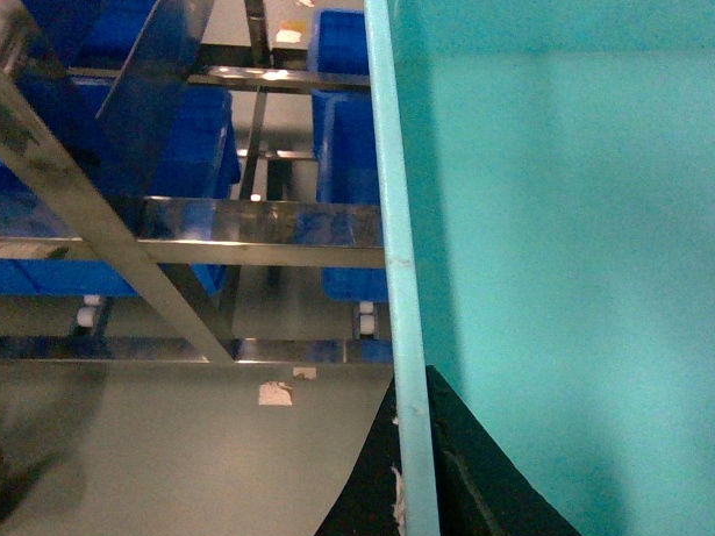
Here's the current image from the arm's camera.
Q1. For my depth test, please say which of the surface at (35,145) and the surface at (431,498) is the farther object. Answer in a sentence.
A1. Comparing how far the surface at (35,145) and the surface at (431,498) are from the camera, the farther is the surface at (35,145).

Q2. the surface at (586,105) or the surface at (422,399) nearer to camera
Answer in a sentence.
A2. Of the two, the surface at (586,105) and the surface at (422,399), the one nearest the camera is the surface at (422,399).

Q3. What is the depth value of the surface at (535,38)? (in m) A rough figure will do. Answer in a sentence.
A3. The distance from the camera to the surface at (535,38) is 0.19 m.

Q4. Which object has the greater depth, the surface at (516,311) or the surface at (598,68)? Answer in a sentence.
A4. Between the surface at (598,68) and the surface at (516,311), the one that lies farther from the camera is the surface at (598,68).

